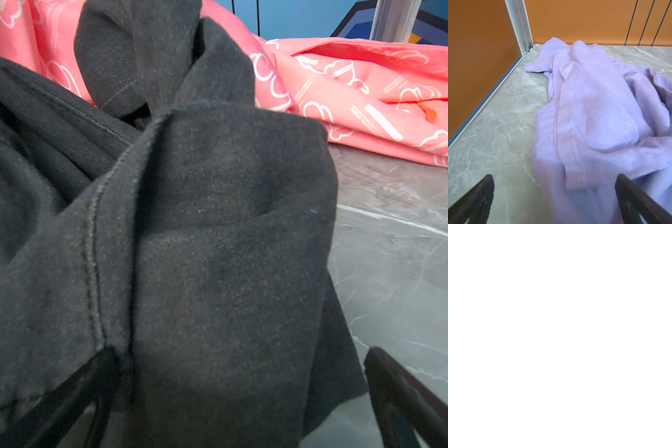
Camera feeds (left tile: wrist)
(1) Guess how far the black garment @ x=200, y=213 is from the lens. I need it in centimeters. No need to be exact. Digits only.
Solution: 9
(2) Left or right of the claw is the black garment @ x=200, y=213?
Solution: left
